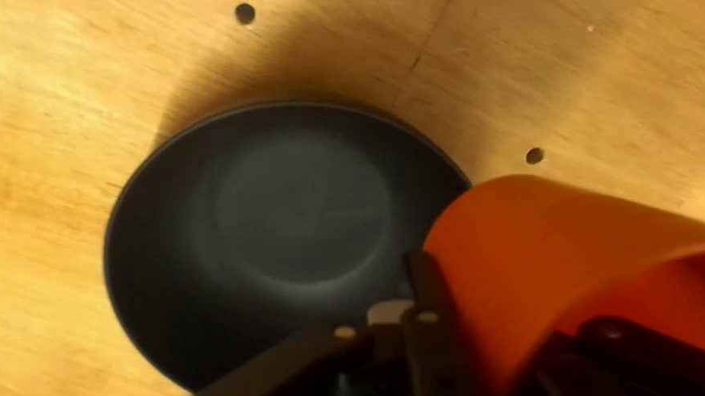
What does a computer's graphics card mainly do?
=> Renders images for display
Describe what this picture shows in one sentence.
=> A robot gripper holds a cup-like object next to a round, empty bowl on a wooden surface.
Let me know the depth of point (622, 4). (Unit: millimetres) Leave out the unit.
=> 276
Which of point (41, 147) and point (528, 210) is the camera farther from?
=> point (41, 147)
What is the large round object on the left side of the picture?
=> A dark bowl
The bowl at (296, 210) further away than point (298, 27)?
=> yep
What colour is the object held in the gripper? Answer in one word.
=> Orange
